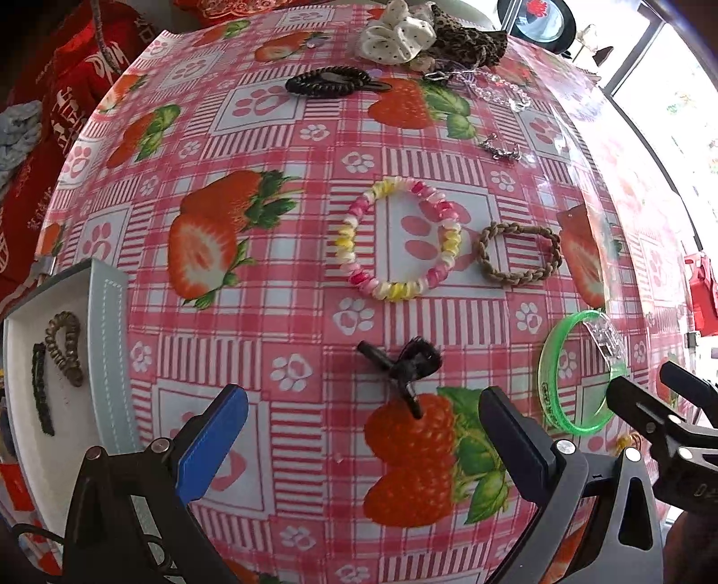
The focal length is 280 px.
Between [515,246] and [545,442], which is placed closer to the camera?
[545,442]

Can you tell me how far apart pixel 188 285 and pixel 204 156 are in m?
0.099

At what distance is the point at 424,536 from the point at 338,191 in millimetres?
202

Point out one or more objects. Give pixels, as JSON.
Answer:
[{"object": "white scrunchie", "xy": [397, 38]}, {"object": "brown coil tie", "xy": [64, 348]}, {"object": "white jewelry tray", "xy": [107, 341]}, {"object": "leopard scrunchie", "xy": [469, 40]}, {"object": "brown braided bracelet", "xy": [518, 253]}, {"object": "black strip", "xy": [41, 388]}]

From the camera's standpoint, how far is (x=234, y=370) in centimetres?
12.6

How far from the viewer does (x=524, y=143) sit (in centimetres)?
16.8

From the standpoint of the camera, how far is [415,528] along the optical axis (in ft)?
0.367

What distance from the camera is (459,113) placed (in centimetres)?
17.0

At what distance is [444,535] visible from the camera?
4.36 inches

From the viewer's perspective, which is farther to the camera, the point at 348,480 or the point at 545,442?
the point at 348,480

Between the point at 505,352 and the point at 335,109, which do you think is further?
the point at 335,109

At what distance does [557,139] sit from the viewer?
17.4cm

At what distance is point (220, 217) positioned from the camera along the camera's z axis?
143 millimetres

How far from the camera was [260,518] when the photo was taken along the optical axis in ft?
0.361

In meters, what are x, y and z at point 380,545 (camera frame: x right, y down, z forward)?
(0.010, 0.130, 0.109)

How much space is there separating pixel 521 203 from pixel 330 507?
21.4cm

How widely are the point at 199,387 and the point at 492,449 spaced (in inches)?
6.25

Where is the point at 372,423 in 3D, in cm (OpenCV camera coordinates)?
(0.5, 5.6, 12.4)
